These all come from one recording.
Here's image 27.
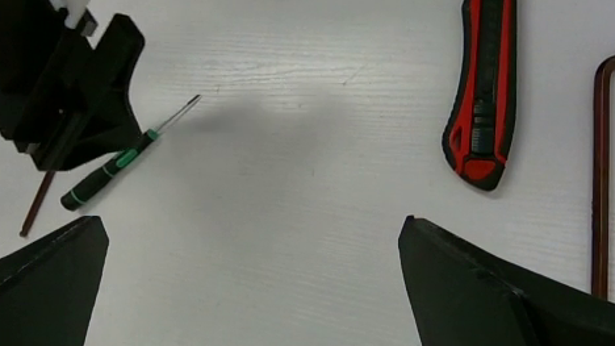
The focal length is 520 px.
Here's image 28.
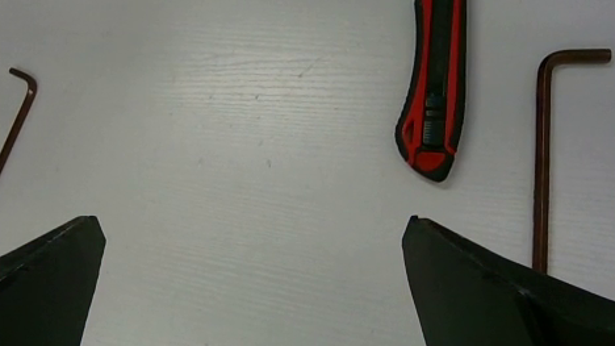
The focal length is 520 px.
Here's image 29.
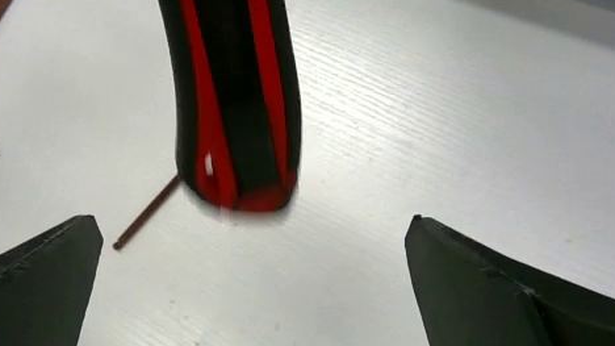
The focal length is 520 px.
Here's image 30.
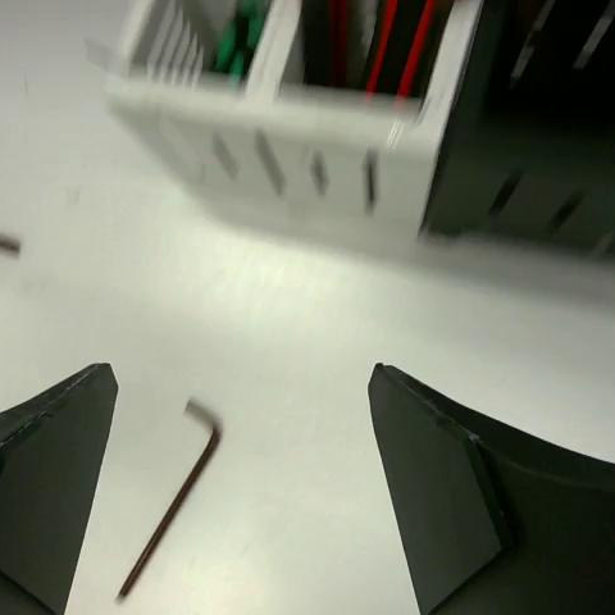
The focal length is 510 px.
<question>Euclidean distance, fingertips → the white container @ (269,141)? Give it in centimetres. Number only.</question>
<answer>17.2</answer>
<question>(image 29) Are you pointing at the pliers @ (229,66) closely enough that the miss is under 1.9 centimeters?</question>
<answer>No</answer>
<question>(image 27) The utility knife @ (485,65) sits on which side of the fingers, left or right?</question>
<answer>right</answer>
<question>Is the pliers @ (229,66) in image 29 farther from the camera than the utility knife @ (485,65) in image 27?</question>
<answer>No</answer>
